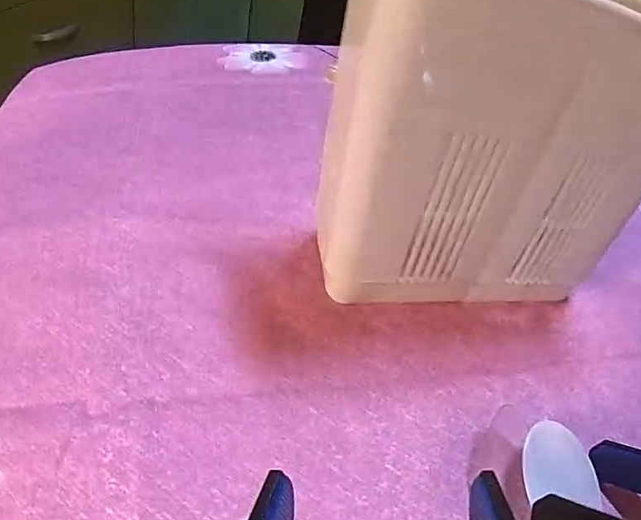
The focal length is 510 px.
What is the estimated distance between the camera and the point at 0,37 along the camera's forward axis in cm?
110.1

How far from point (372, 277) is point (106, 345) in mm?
118

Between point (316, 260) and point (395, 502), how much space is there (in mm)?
124

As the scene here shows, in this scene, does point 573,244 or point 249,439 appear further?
point 573,244

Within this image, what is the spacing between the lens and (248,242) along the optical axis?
25.5 cm

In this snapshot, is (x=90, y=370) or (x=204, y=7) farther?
(x=204, y=7)

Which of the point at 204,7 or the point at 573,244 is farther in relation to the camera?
the point at 204,7

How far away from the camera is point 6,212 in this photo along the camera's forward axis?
25.6 cm

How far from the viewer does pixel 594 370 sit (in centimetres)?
22.5

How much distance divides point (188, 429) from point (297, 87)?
0.280 meters

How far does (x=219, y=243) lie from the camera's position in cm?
25.2

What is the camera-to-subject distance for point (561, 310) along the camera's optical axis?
0.824 ft

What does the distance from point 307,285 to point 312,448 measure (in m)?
0.082

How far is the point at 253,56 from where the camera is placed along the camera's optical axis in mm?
416

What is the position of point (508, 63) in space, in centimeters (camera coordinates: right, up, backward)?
(5.6, 6.4, -14.5)

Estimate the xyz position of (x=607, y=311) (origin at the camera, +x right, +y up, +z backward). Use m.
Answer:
(0.161, -0.024, -0.256)

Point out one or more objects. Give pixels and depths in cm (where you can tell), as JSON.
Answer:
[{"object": "pink flowered tablecloth", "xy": [118, 281], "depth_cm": 22.9}, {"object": "white slotted utensil caddy", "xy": [510, 148], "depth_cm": 17.1}, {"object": "white spoon", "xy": [554, 465], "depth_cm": 17.1}, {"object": "clear plastic spoon", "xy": [491, 436]}]

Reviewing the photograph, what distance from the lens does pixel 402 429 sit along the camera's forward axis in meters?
0.192
